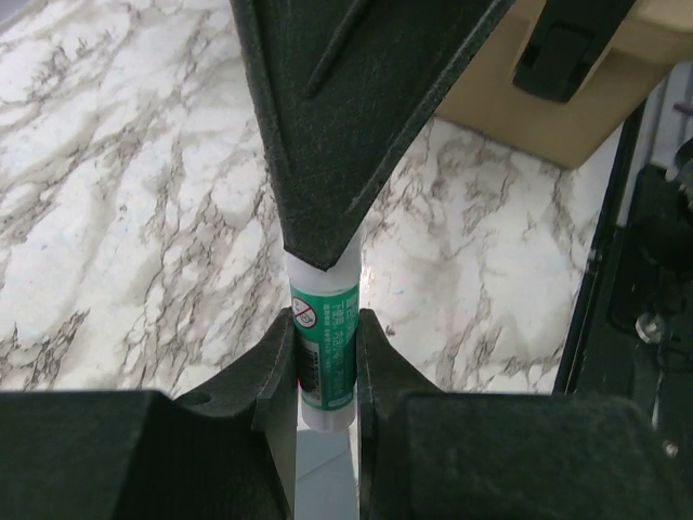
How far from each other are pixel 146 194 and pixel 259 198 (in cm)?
11.0

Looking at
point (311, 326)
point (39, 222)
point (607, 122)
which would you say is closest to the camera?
point (311, 326)

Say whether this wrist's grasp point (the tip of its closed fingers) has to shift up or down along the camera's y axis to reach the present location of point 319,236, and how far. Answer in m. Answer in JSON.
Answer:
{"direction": "up", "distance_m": 0.025}

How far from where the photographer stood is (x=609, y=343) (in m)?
0.363

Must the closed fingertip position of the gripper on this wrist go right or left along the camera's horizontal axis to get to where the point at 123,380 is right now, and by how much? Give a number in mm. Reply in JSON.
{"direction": "left", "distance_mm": 173}

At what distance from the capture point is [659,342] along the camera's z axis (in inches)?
14.25

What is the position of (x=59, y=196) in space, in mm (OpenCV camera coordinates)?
(-282, -67, 407)

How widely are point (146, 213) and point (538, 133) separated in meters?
0.388

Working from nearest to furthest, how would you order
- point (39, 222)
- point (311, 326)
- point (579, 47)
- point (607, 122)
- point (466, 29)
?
point (466, 29), point (311, 326), point (579, 47), point (607, 122), point (39, 222)

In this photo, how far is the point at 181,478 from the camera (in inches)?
1.29

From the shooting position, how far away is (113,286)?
36.9cm

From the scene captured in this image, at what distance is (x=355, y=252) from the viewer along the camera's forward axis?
10.9 cm

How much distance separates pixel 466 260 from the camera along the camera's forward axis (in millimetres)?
395

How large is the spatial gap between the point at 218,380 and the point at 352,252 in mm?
44

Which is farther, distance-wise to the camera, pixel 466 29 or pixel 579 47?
pixel 579 47

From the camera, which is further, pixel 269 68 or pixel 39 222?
pixel 39 222

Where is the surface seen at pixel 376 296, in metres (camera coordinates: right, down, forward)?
(0.023, 0.027, 0.376)

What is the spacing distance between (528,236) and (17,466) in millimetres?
429

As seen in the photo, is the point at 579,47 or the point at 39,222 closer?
the point at 579,47

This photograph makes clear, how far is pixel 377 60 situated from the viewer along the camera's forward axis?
0.085m

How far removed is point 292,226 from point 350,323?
0.038m

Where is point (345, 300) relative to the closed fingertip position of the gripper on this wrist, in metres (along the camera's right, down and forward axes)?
(0.006, -0.009, -0.034)

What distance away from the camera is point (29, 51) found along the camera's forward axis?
493 mm

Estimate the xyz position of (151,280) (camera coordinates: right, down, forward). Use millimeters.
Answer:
(-176, 13, 373)

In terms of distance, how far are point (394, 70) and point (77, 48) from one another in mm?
573

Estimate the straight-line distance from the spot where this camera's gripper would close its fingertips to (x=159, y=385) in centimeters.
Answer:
24.7

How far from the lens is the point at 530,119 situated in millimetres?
405
